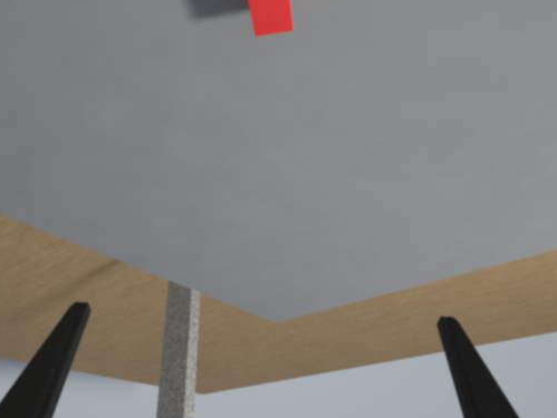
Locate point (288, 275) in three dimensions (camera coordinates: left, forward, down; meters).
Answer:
(-0.017, 0.783, 0.116)

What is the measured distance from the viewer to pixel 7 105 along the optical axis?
416 mm

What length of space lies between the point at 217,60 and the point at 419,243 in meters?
0.45

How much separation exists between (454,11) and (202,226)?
40.4cm

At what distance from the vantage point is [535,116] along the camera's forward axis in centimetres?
46.7

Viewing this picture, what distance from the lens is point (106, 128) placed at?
0.45 metres

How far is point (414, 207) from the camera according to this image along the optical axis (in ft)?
2.00

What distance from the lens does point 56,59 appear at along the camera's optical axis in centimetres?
37.5

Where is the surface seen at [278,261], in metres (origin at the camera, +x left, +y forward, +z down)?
(0.000, 0.732, 0.085)

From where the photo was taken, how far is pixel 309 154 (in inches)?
19.73

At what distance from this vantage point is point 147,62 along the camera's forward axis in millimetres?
384

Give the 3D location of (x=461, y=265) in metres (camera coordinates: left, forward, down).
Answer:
(-0.308, 0.775, 0.096)

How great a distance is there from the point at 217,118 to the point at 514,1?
267 millimetres

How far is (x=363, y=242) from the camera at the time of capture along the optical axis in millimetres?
687

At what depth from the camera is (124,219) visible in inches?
23.62
